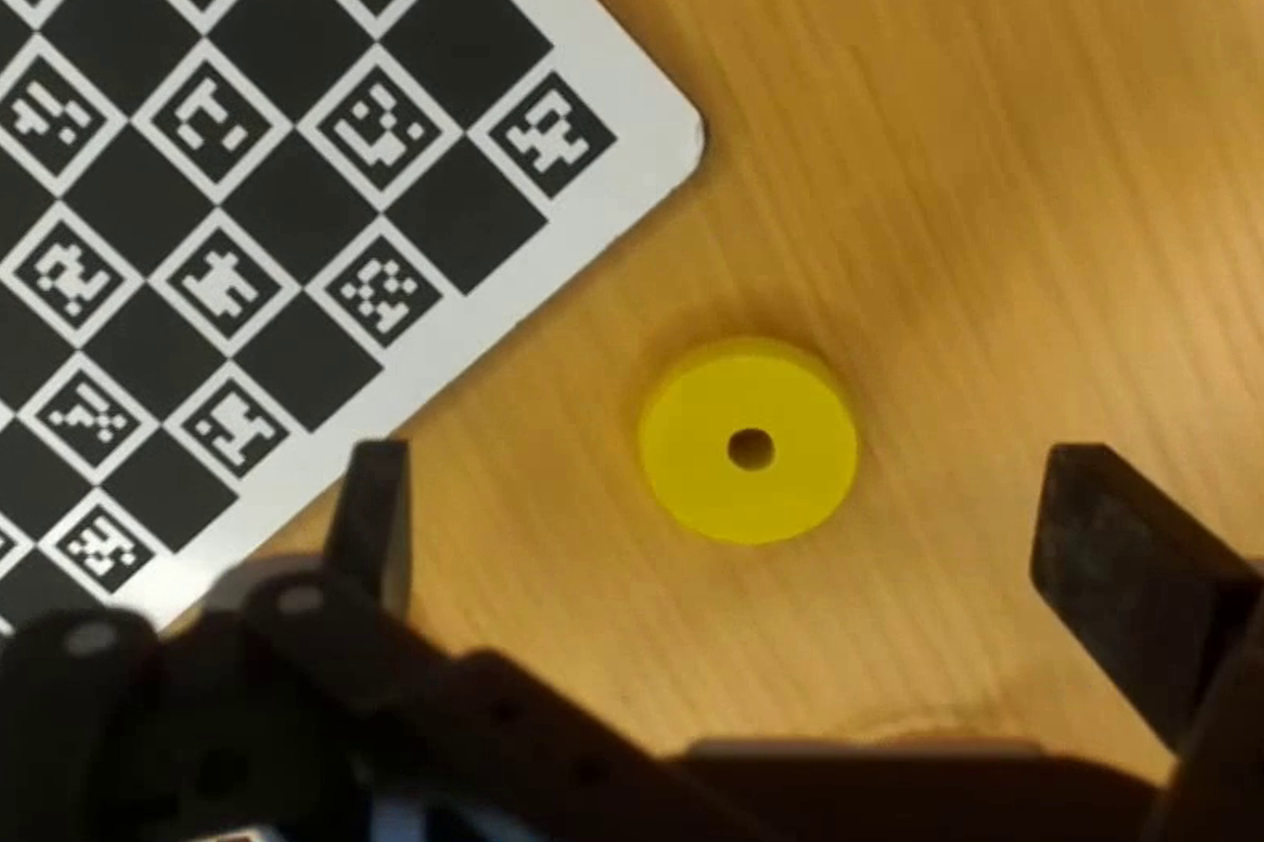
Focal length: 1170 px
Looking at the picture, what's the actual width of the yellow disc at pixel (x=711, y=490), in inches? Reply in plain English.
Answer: The width across the yellow disc at pixel (x=711, y=490) works out to 1.5 inches.
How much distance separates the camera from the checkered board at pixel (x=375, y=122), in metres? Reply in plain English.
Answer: The depth of the checkered board at pixel (x=375, y=122) is 0.189 metres.
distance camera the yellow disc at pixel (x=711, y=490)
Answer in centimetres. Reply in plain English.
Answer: The yellow disc at pixel (x=711, y=490) has a depth from the camera of 20.0 centimetres.
